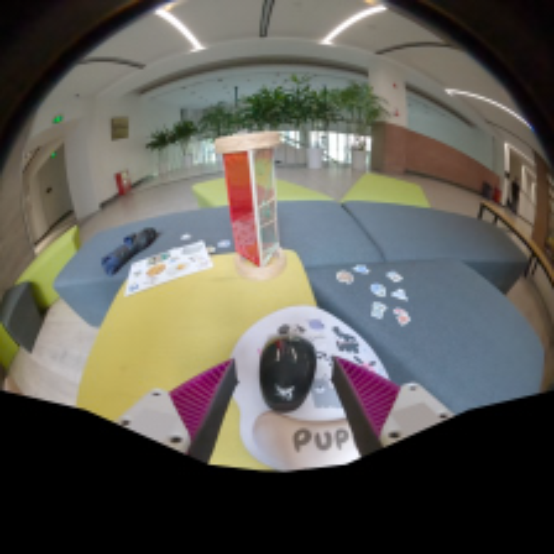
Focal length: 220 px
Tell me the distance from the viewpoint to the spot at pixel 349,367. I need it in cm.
12.9 cm
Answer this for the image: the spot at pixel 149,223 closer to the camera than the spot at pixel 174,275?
no
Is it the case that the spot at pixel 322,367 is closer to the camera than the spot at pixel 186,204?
yes
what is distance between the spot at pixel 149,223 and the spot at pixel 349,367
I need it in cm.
97.7 cm
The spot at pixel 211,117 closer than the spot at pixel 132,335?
no
